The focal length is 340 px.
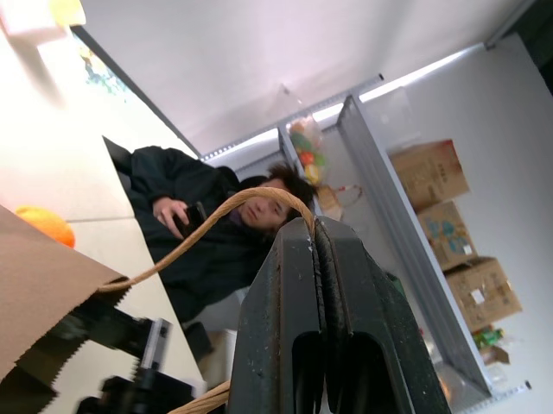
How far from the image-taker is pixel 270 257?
0.08 m

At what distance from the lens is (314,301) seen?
0.208ft

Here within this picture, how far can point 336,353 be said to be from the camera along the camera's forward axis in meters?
0.06

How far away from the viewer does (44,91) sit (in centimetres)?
50.3

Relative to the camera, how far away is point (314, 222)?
94mm

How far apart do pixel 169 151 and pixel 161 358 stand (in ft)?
3.02

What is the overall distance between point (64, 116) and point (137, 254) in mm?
253

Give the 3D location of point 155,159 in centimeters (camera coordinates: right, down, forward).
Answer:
(-36.3, -15.1, 102.6)

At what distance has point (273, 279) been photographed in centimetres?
7.1

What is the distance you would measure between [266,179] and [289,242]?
122.0 cm

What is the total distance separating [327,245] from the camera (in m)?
0.08

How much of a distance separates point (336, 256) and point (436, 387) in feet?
0.10

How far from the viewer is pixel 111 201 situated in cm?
58.0

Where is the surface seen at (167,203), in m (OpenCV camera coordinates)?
(-0.303, -0.016, 0.945)

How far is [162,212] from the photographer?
0.92 meters

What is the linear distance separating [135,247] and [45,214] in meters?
0.28

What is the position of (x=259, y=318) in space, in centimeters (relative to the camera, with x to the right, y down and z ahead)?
(-0.3, 2.1, 6.4)
